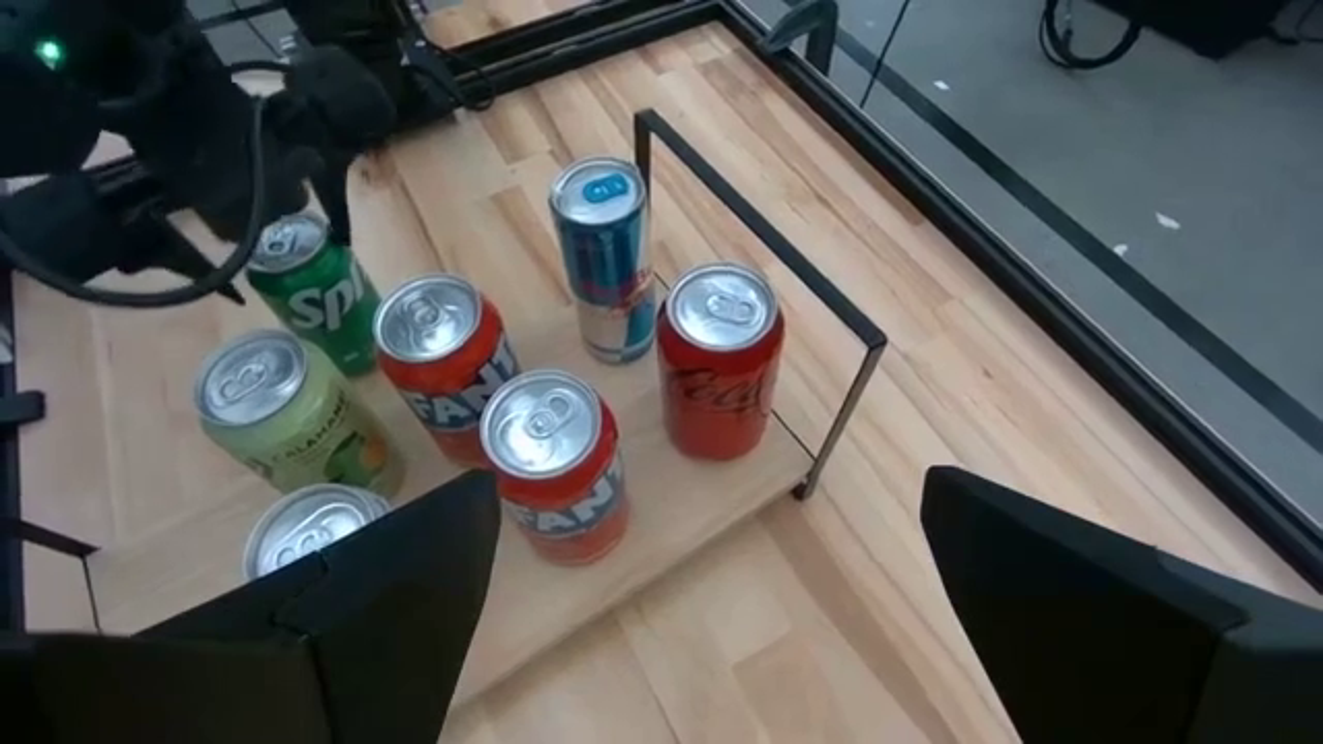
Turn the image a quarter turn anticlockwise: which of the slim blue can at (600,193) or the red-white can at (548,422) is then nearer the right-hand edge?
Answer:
the red-white can
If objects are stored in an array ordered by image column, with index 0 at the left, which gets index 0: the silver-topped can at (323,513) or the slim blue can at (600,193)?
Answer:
the silver-topped can
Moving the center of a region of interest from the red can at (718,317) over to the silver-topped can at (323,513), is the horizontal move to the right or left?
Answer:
left
